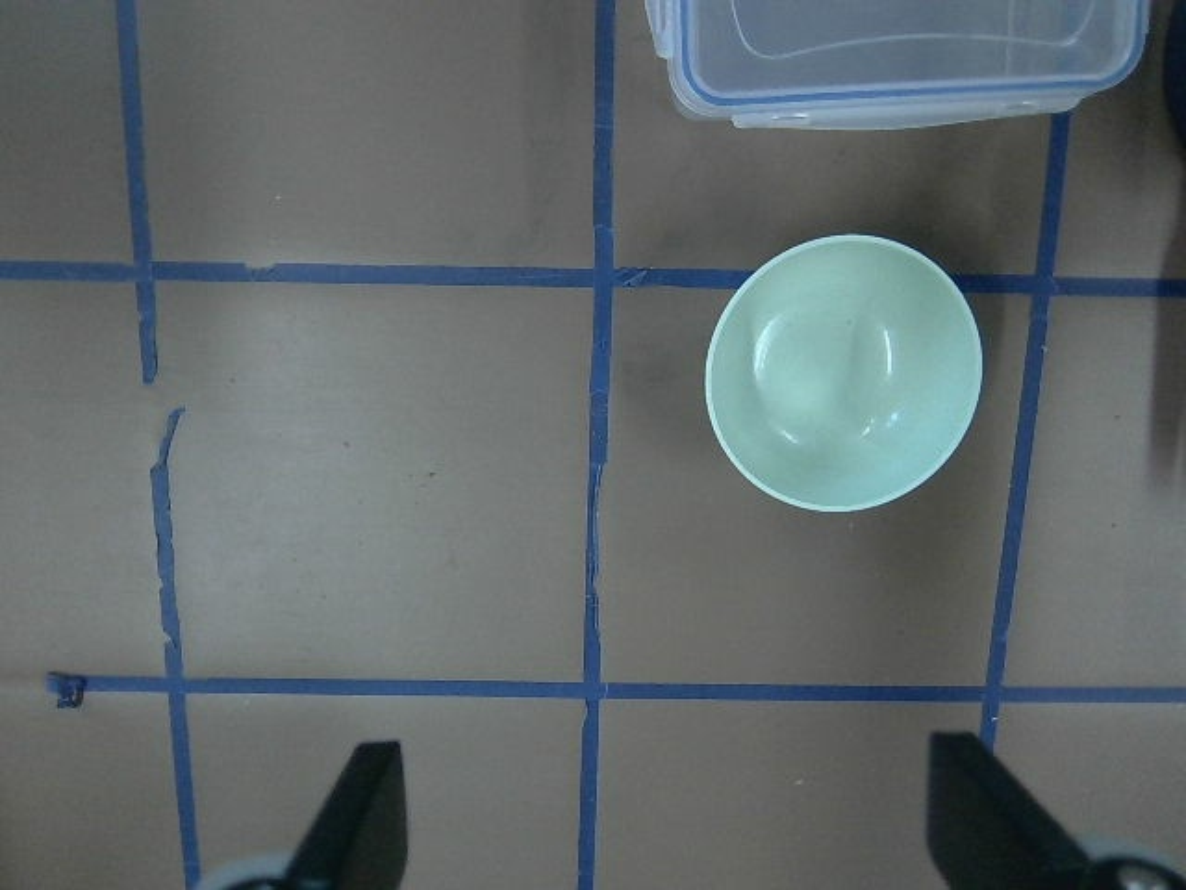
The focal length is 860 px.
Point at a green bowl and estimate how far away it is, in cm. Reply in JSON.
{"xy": [842, 375], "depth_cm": 47.0}
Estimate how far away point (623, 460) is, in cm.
48.2
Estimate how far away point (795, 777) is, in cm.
52.2
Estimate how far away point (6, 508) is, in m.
0.48
